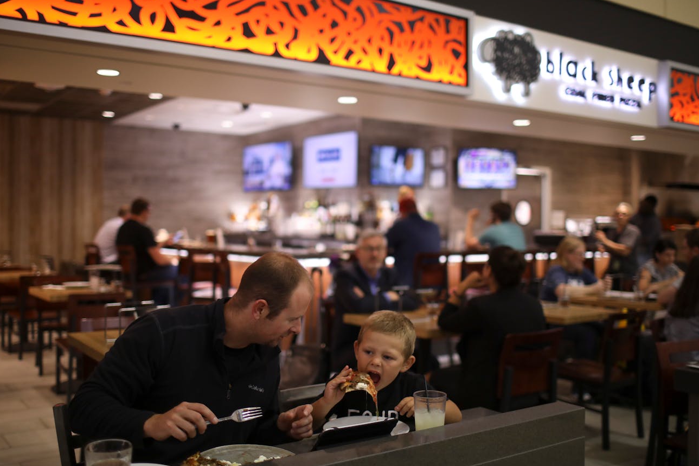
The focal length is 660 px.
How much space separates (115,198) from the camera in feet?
42.0

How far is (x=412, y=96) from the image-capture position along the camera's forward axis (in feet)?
16.1

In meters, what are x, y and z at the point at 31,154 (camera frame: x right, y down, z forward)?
(-5.77, -1.43, 11.87)

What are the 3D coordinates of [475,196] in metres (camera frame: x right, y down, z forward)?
(2.23, -0.64, 11.69)

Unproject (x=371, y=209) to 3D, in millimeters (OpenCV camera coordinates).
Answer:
(361, -389, 11015)

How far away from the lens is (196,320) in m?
1.99

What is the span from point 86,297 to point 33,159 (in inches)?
319

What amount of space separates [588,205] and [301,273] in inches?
505

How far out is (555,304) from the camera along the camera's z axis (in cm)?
541

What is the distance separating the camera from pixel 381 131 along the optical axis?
11.3 m

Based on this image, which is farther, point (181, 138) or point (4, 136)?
point (181, 138)

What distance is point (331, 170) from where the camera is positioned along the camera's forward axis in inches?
452

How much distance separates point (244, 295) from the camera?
1955 mm

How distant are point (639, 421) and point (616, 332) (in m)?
0.71

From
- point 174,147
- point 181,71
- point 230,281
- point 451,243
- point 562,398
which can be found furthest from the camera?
point 174,147

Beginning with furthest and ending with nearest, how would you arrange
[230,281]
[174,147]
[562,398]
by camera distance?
[174,147] > [230,281] > [562,398]

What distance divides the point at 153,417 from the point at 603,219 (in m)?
11.7

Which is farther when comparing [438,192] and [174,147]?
[174,147]

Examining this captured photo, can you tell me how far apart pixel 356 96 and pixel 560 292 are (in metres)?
2.39

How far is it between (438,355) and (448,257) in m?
1.07

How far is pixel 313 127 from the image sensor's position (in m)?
12.2

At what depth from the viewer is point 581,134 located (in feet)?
22.4

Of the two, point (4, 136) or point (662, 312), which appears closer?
point (662, 312)
